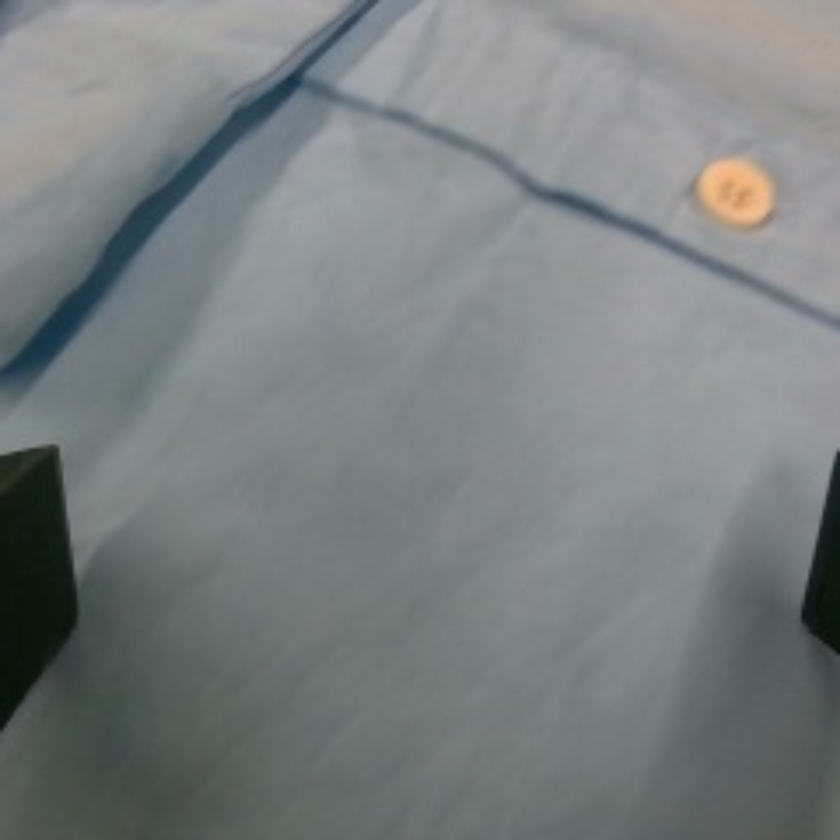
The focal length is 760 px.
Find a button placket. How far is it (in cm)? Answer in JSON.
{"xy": [733, 190], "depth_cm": 21.8}
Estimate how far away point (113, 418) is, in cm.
19.6
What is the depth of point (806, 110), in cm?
22.9
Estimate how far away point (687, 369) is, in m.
0.201
